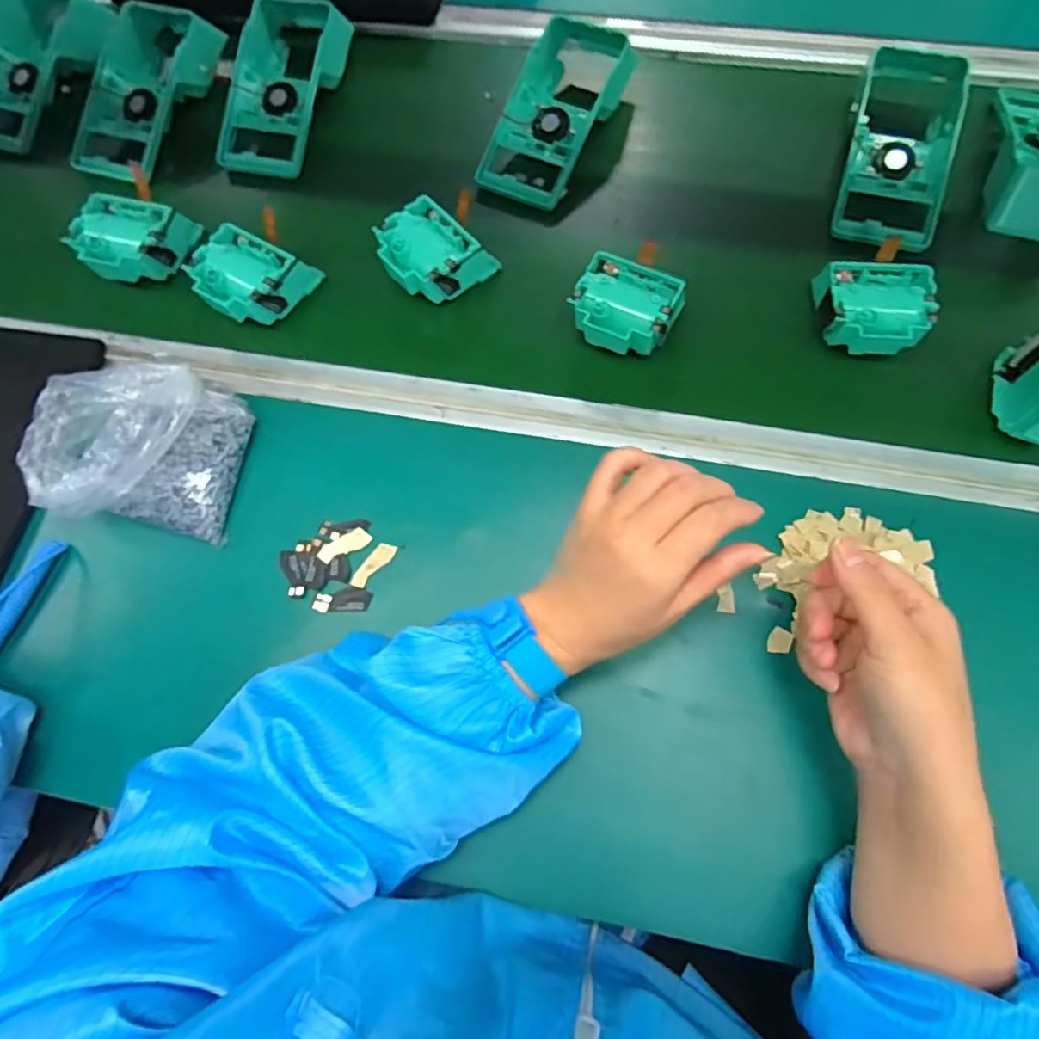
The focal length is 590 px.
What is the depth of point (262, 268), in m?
0.468
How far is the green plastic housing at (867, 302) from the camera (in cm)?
44.9
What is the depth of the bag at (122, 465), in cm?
42.4
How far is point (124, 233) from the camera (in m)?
0.486
